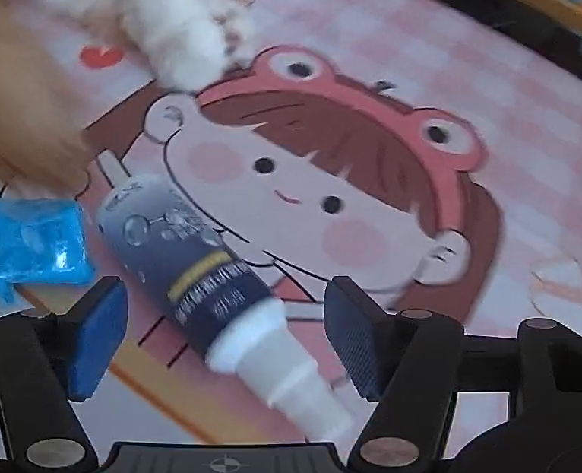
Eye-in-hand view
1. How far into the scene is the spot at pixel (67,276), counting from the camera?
Approx. 19.1 centimeters.
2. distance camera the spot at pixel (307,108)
Approx. 29.5 centimeters.
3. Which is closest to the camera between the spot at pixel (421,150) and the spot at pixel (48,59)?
The spot at pixel (48,59).
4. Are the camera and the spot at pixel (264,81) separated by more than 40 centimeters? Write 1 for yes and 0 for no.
0
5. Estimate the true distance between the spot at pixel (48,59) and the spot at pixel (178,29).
Approx. 6.9 centimeters.
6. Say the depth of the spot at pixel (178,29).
Approx. 27.2 centimeters.
